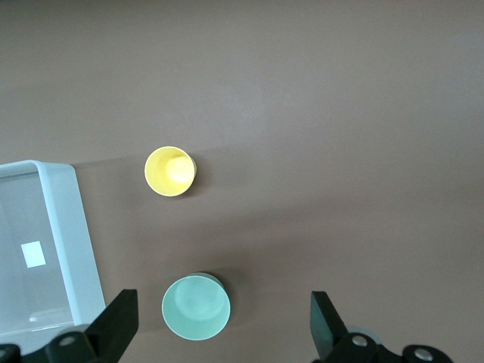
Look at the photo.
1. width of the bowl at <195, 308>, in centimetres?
About 11.8 cm
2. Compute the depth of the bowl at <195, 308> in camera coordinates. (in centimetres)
About 55.1 cm
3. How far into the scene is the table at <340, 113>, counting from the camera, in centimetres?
About 51.2 cm
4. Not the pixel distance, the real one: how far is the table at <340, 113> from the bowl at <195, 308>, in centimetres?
About 44.5 cm
